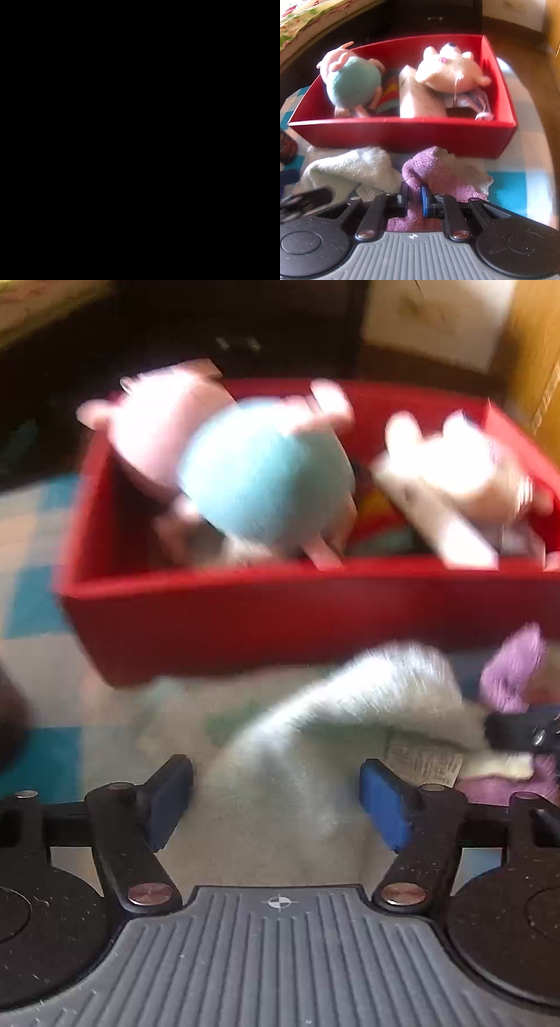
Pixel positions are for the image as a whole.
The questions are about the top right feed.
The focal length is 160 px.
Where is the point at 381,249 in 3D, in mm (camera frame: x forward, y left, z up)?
(45, 13, -38)

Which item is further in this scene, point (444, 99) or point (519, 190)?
point (444, 99)

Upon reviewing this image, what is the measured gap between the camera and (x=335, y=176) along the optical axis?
0.140 meters

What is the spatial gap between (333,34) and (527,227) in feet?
2.590

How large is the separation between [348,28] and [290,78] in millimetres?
360

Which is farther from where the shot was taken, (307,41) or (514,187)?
(307,41)

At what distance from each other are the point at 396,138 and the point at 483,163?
0.334 ft

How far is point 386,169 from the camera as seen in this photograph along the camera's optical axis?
0.140 metres

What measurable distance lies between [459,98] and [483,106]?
1.22 inches

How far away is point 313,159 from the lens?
216mm

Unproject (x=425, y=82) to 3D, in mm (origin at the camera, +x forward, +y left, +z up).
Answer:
(173, -6, 64)

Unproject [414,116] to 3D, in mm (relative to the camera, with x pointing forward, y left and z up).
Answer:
(154, 5, 23)

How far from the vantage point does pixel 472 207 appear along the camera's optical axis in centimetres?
7.7

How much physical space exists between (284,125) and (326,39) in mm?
447

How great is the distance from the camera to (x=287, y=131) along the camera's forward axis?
10.40 inches

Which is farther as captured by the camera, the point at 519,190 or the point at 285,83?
the point at 285,83

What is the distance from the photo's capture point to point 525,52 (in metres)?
0.736

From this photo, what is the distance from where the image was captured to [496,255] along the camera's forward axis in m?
0.041

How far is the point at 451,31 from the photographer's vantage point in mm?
773

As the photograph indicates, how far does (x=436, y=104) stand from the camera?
0.603ft

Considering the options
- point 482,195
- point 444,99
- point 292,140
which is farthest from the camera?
point 292,140

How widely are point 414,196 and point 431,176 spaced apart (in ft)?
0.065

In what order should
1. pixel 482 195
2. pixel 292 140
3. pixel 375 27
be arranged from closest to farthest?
pixel 482 195
pixel 292 140
pixel 375 27
